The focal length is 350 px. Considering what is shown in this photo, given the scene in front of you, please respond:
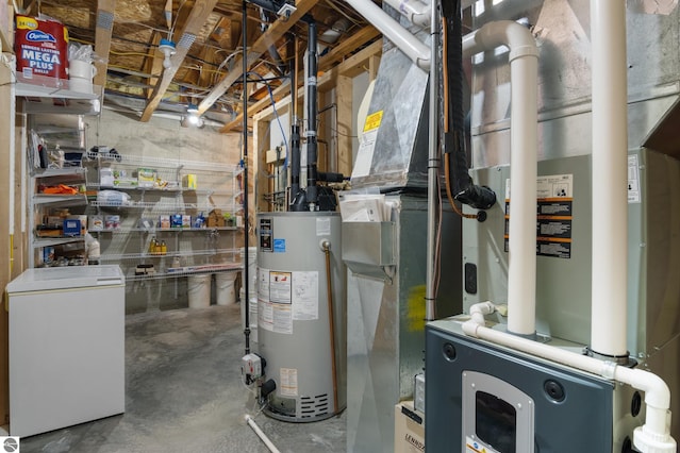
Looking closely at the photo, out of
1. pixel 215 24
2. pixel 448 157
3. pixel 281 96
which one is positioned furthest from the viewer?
pixel 281 96

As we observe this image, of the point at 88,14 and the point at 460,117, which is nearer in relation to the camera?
the point at 460,117

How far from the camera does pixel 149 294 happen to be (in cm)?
467

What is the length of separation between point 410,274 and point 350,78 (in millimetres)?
2181

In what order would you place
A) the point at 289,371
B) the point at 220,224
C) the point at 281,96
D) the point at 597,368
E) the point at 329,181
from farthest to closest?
the point at 220,224, the point at 281,96, the point at 329,181, the point at 289,371, the point at 597,368

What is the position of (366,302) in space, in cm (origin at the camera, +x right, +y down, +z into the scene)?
(11, 33, 150)

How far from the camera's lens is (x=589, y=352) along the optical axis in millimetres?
745

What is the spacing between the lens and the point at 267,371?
224 centimetres

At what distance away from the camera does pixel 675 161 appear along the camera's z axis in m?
0.87

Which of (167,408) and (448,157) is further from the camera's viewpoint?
(167,408)

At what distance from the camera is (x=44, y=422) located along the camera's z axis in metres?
2.02

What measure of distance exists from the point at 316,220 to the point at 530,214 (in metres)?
1.44

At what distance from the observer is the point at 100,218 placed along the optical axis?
13.8 ft

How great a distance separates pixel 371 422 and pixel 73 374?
1832 mm

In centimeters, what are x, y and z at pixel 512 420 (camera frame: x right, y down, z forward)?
(38, 43, 78)

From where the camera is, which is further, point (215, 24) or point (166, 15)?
point (215, 24)

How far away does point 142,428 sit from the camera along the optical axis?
2.08 meters

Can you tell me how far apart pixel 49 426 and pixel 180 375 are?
85 cm

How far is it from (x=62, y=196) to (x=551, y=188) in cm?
328

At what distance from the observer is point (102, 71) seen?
3.00 meters

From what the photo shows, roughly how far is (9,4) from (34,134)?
0.97 m

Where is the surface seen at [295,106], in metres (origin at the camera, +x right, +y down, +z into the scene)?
(-0.34, -0.92, 2.70)

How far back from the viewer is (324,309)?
2.18m
